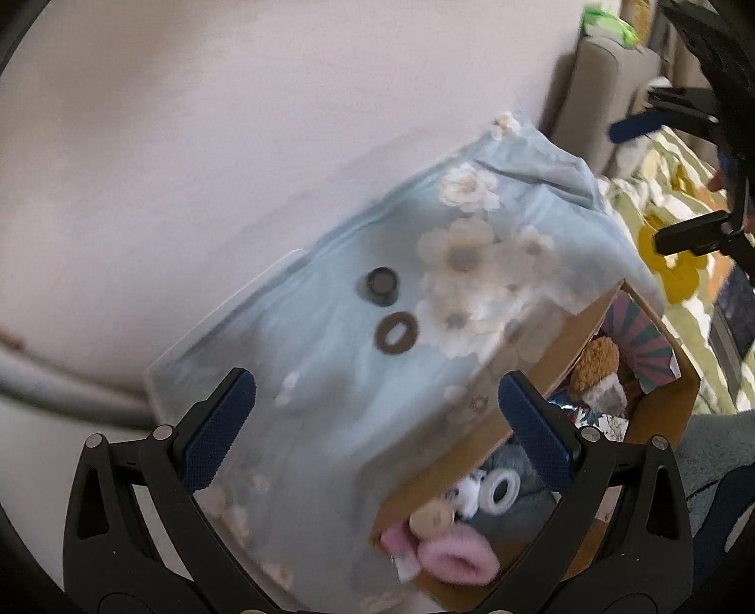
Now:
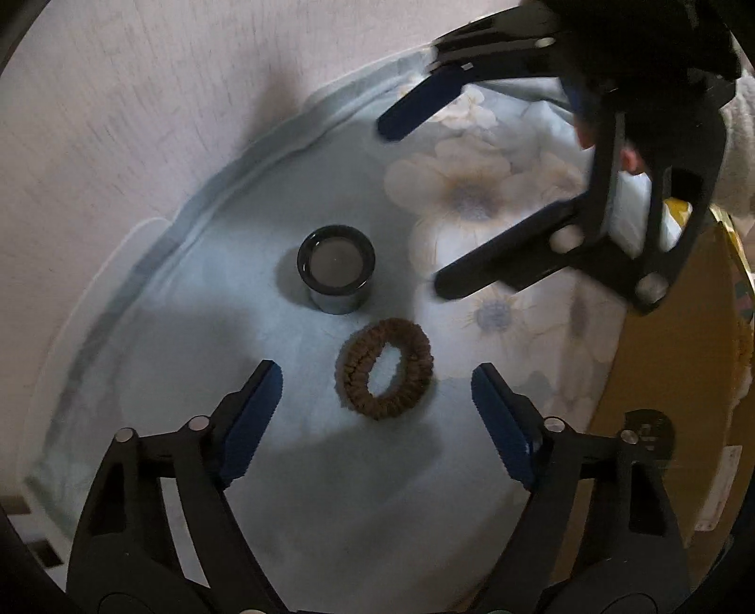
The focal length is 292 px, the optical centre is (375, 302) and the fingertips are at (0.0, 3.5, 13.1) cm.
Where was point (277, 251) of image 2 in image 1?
[357, 273]
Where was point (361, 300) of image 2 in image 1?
[391, 302]
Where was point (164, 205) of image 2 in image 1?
[305, 242]
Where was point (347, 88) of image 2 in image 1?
[408, 183]
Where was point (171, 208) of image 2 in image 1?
[309, 244]
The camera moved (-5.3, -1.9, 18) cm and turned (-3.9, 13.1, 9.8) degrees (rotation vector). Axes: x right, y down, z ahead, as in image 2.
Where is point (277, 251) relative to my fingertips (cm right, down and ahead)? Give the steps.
Match in image 1: (357, 273)
Lens distortion: too large to triangulate
Depth ≈ 16.2 cm
Right of the camera ≈ -5.8 cm
Down from the camera ≈ -3.0 cm
Offset = (right, down, depth) − fingertips = (-5.8, -3.0, 16.2) − (0.0, 3.5, 13.1) = (-5.8, -6.5, 3.1) cm
Between the fingers? no
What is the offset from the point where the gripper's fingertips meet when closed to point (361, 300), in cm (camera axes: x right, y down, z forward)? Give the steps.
Match in image 1: (391, 302)
Lens distortion: small
Corrected for the turn = (391, 302) rotated by (3.9, -13.1, -9.8) degrees = (322, 285)
Shift in x = 322 − 361 = -39 px
Pixels from centre = 322 − 375 = -53 px
Depth = (focal length × move right − pixels from centre × move ahead) ÷ shift = (292 × (-5.3) − (-53) × 18) ÷ (-39) = (-1547.6 − (-954)) ÷ (-39) = -593.6 ÷ (-39) = 15.2 cm
Right of the camera = (x − centre x) × depth ÷ focal length = (361 − 375) × 15.2 ÷ 292 = -0.7 cm
Down from the camera = (y − centre y) × depth ÷ focal length = (300 − 302) × 15.2 ÷ 292 = -0.1 cm
Offset = (right, down, depth) − fingertips = (-0.7, -0.1, 15.2) − (0.0, 3.5, 13.1) = (-0.7, -3.6, 2.1) cm
Between the fingers? no
